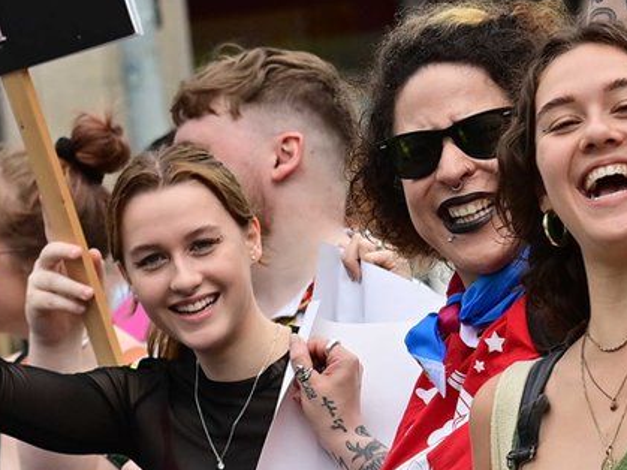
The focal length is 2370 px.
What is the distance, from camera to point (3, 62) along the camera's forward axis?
13.3ft

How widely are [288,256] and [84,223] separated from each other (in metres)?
0.54

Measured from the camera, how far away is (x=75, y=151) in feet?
15.9

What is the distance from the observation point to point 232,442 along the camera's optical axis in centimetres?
383

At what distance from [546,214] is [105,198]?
1.88 meters

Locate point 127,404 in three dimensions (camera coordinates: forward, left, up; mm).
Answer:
(3880, 303, -277)

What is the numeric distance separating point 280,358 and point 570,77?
1.12 m

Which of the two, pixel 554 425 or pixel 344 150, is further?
pixel 344 150

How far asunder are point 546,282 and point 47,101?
10.0 m

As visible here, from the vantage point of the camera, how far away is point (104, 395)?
3.85m

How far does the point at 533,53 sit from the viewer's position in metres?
3.73

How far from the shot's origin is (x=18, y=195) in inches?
189

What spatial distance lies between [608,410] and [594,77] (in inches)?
16.3

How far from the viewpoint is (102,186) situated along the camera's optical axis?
493cm

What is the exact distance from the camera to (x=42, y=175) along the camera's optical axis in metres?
4.04

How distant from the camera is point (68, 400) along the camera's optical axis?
3.78 m

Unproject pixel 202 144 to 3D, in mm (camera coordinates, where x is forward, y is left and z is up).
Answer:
(4489, 209, 171)

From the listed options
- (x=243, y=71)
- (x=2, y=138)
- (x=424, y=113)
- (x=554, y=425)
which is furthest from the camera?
(x=2, y=138)

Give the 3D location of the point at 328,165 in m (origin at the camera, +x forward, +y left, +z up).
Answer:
(4.63, -0.03, 0.14)

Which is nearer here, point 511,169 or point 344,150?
point 511,169

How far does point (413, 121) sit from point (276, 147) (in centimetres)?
81

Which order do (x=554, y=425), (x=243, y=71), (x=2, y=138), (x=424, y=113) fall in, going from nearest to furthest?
(x=554, y=425) → (x=424, y=113) → (x=243, y=71) → (x=2, y=138)

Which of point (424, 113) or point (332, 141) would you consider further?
point (332, 141)
